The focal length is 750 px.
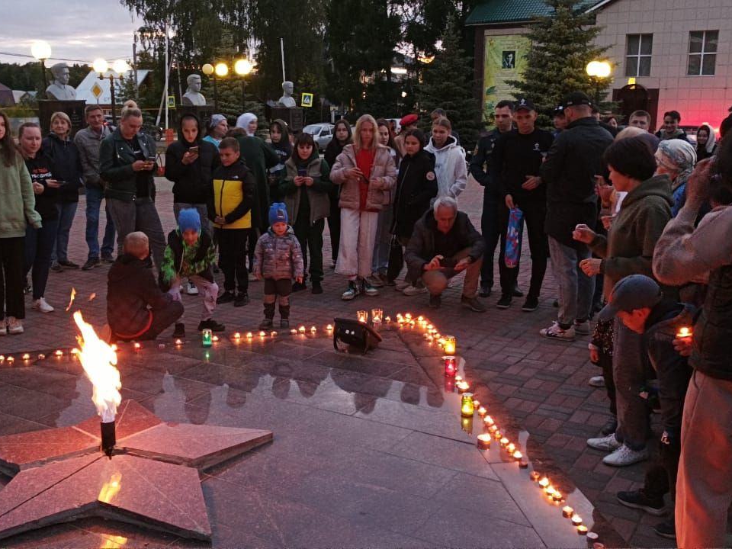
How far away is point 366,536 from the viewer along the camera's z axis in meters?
3.43

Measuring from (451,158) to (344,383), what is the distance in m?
3.99

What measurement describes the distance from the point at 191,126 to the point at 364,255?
8.10ft

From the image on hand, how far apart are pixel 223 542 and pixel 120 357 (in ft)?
10.3

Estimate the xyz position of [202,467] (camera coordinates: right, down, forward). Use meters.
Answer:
(-0.90, 1.06, 4.09)

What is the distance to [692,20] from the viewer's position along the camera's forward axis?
3069cm

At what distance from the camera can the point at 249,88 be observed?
39.3 metres

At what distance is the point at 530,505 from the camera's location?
3802mm

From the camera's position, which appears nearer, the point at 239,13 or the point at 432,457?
the point at 432,457

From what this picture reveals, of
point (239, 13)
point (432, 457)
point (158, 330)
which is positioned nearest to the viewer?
point (432, 457)

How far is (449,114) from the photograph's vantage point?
2984 centimetres

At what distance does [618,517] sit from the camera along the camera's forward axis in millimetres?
3830

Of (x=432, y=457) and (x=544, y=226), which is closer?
(x=432, y=457)

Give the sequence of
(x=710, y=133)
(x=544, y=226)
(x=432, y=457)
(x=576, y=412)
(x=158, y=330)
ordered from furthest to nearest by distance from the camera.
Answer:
(x=710, y=133) > (x=544, y=226) > (x=158, y=330) > (x=576, y=412) > (x=432, y=457)

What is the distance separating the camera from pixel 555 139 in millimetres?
7256

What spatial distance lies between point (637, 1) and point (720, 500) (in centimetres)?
3212

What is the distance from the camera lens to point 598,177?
640 cm

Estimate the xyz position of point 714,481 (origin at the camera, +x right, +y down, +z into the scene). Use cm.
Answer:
(131, 78, 287)

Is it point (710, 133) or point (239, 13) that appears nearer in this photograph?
point (710, 133)

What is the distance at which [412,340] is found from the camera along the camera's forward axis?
678cm

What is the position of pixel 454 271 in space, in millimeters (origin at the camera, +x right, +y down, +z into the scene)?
(935, -28, 7942)

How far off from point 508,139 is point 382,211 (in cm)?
173

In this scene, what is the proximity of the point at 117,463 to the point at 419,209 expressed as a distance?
5294mm
